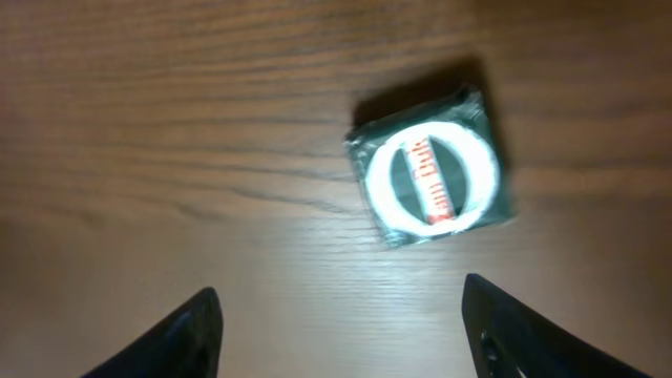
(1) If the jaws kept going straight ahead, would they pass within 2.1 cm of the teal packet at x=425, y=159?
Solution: no
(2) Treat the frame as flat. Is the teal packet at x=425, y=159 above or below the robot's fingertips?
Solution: above
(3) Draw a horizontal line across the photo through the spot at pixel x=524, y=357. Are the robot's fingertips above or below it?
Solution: above
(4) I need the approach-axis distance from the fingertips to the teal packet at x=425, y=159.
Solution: around 7.7 cm
